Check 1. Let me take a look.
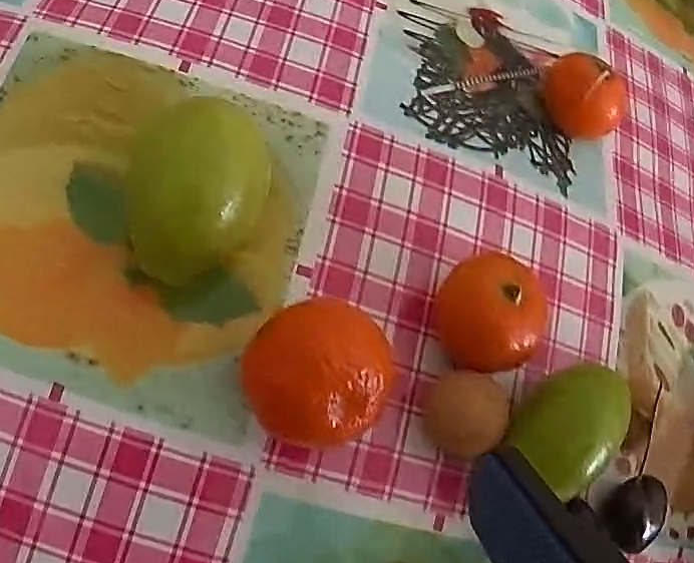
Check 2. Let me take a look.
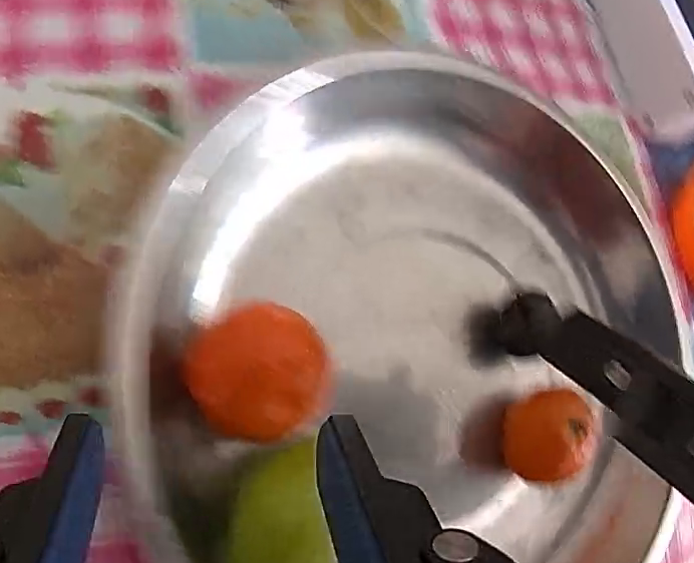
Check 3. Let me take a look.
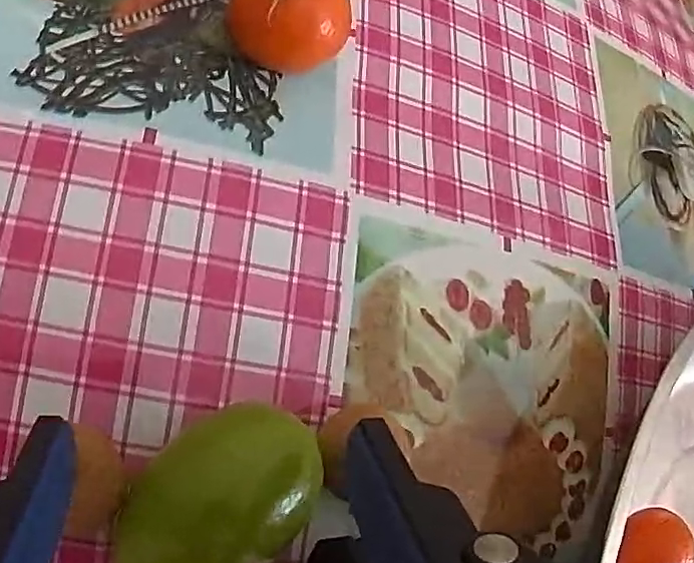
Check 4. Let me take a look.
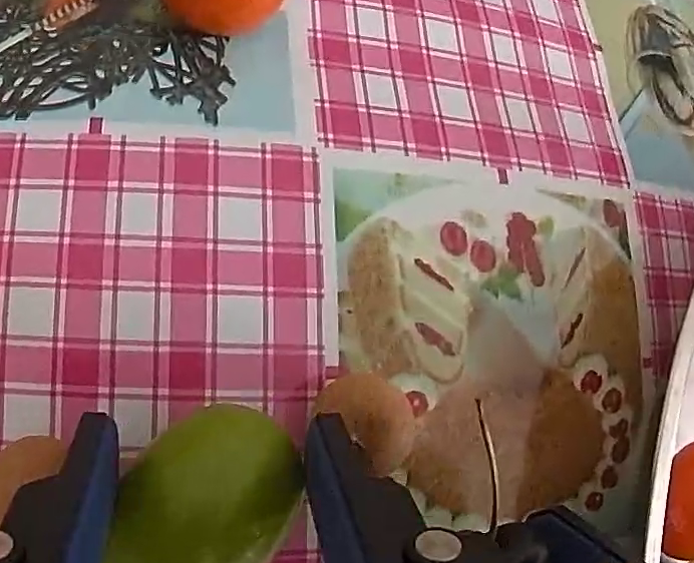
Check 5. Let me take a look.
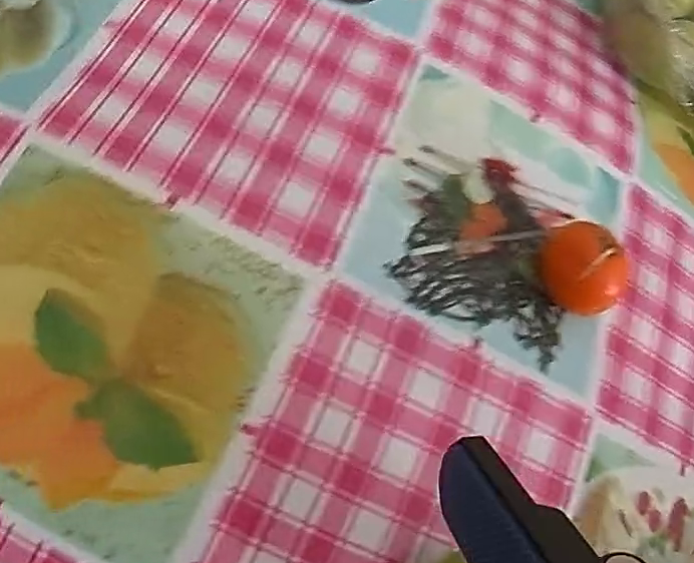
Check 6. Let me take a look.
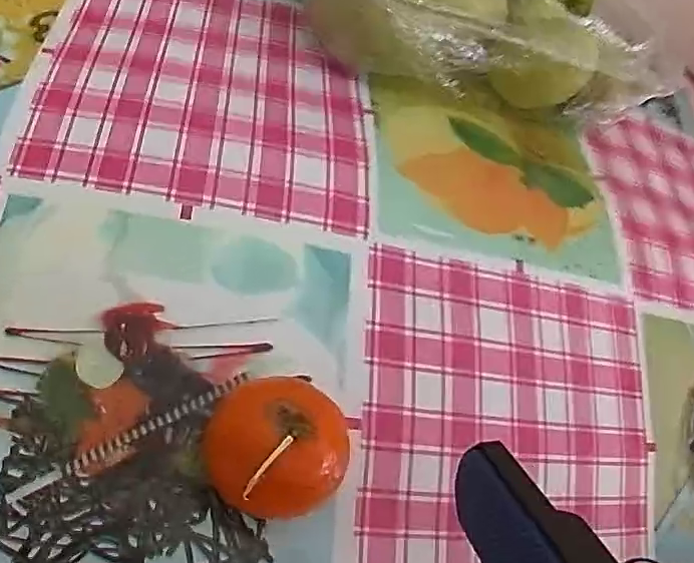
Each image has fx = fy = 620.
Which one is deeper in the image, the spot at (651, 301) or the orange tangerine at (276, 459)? the spot at (651, 301)
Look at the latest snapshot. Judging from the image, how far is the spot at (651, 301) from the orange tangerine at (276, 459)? 19.0 cm
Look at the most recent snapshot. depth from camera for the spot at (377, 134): 23.4 cm
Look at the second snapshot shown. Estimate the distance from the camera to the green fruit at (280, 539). 15.0 cm
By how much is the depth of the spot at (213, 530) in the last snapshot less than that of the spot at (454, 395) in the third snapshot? 3.2 cm
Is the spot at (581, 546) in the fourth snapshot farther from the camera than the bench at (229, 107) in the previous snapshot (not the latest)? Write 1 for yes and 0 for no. 0
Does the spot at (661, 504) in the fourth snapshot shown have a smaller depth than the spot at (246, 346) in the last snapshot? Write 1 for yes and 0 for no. 1
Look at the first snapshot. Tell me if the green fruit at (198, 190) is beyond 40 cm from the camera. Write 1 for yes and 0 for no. 0
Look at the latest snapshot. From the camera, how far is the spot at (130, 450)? 15.6 cm
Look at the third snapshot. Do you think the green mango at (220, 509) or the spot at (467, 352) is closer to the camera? the green mango at (220, 509)
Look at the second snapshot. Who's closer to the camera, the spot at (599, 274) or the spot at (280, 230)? the spot at (280, 230)
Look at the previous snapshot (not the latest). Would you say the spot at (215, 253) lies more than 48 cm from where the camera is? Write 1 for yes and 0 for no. 0
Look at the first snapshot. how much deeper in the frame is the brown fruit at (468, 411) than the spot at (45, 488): 2.8 cm
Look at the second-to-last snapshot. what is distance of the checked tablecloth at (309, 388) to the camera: 20.2 cm
